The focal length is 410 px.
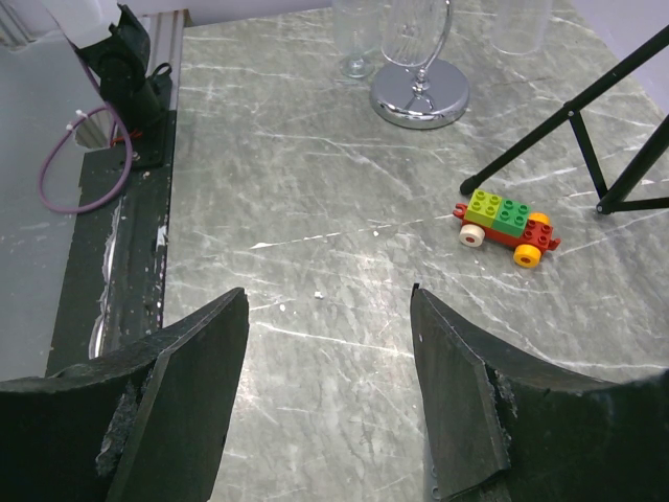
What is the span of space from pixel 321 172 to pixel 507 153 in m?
0.233

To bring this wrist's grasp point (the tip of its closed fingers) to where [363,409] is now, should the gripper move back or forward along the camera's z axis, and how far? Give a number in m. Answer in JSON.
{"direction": "forward", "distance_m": 0.245}

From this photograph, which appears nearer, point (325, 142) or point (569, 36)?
point (325, 142)

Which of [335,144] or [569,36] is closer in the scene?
[335,144]

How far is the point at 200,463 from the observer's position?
0.333 feet

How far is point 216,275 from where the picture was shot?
18.80 inches

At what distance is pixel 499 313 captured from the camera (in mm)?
438

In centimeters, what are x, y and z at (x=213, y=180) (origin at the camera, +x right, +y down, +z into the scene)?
(-17.3, -9.2, 55.4)

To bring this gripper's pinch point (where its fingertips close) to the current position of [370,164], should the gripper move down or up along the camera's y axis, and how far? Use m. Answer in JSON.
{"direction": "up", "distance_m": 0.132}

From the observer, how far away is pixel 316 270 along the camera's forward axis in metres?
0.475

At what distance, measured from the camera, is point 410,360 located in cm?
41.6

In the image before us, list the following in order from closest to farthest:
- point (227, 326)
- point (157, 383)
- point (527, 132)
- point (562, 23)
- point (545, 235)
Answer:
point (157, 383)
point (227, 326)
point (545, 235)
point (527, 132)
point (562, 23)

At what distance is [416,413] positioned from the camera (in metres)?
0.390

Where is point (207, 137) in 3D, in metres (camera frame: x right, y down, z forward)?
(-0.196, -0.162, 0.598)

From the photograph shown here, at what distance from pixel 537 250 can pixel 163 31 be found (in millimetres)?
732

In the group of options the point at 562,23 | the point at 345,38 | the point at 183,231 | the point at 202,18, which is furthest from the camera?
the point at 202,18

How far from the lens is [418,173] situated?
1.784 feet

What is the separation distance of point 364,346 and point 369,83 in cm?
42.2

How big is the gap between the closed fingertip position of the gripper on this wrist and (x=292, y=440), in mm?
287

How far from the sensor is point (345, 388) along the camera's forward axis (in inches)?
15.97

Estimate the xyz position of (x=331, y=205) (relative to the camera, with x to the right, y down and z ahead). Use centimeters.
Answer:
(-1.3, -5.5, 52.2)

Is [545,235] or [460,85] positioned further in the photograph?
[460,85]

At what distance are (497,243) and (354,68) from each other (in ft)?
1.219

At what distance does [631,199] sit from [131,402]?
0.599 metres

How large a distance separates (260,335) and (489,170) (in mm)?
320

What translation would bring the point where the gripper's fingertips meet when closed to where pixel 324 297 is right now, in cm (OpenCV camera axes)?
(-1.4, 3.5, 30.7)

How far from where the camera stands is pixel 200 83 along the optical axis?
26.12 inches
